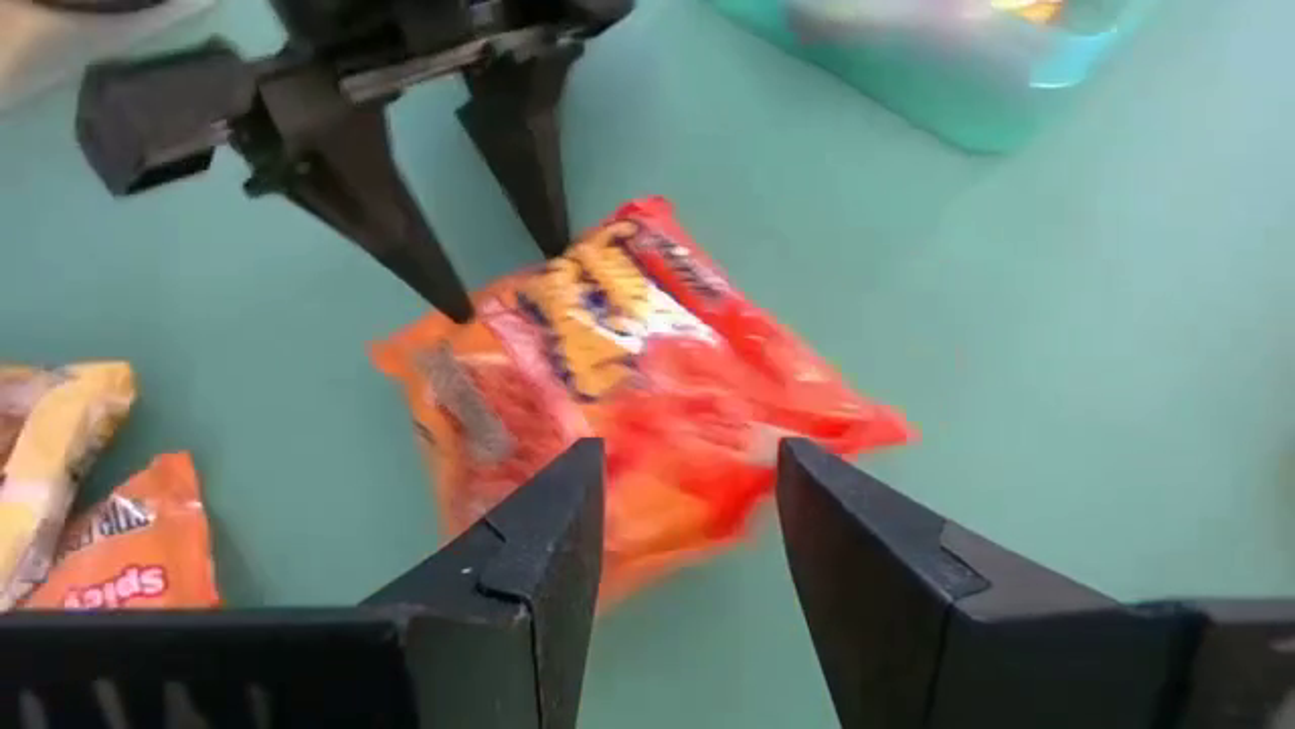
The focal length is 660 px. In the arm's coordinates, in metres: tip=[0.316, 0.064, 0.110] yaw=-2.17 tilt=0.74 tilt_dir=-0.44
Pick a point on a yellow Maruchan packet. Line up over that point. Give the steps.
Yellow Maruchan packet: at (65, 406)
Where the gripper would land: (720, 522)
Offset right in the image ≈ -0.212 m
Offset up in the image ≈ 0.041 m
Image right, in the arm's axes = (cos(yaw), sin(yaw)) = (cos(-2.17), sin(-2.17)) = (-0.564, -0.826)
Image up, in the arm's axes = (-sin(yaw), cos(yaw)) = (0.826, -0.564)
Move = offset right × image right + offset up × image up = -0.212 × (-0.564, -0.826) + 0.041 × (0.826, -0.564) = (0.153, 0.152) m
Goal = tip + move = (0.316, 0.064) + (0.153, 0.152) = (0.469, 0.216) m
Distance to move = √(0.153² + 0.152²) = 0.216 m
Lined up to begin with (within 0.02 m)? 0.216 ≥ 0.02, so no
